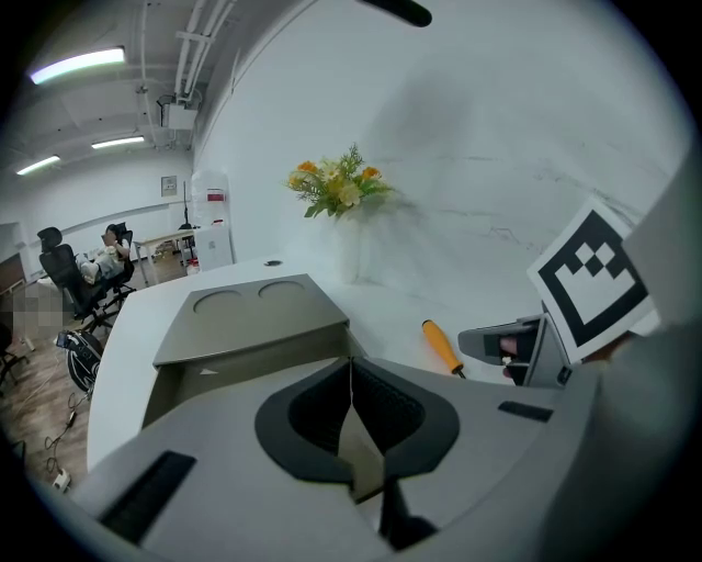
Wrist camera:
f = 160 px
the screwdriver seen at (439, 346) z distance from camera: 20.8 cm
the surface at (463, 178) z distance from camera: 25.1 cm
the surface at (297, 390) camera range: 6.5 cm
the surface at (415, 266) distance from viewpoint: 36.5 cm
